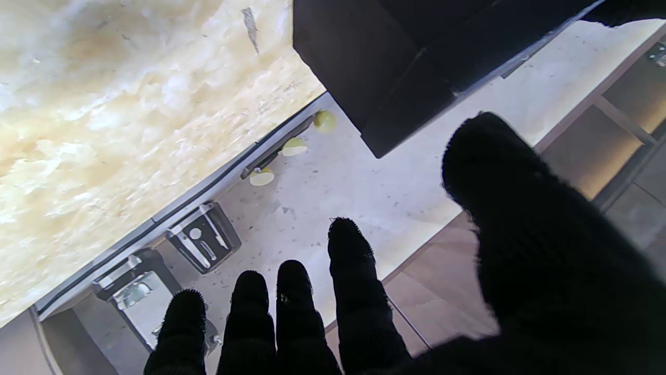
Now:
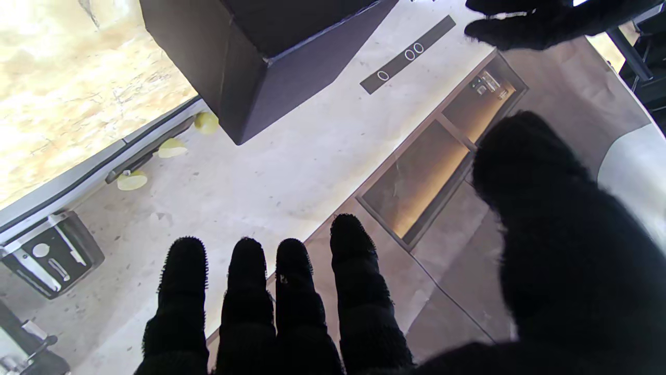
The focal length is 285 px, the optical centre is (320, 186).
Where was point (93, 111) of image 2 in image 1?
[241, 122]
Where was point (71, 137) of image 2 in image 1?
[223, 145]
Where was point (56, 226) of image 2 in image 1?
[205, 214]
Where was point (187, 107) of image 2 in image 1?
[307, 106]
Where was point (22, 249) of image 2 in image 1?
[182, 232]
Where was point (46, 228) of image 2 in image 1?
[198, 215]
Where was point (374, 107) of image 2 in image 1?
[509, 93]
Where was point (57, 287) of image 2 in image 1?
[207, 265]
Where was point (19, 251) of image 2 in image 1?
[181, 234]
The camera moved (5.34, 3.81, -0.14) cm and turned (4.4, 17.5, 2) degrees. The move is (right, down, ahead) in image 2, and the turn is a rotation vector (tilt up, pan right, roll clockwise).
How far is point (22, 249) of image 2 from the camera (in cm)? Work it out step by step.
In image 1: (182, 232)
Lens distortion: too large to triangulate
Estimated depth ≈ 42.6 cm
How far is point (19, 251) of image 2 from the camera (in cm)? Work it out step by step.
In image 1: (181, 234)
Lens distortion: too large to triangulate
Estimated depth ≈ 42.3 cm
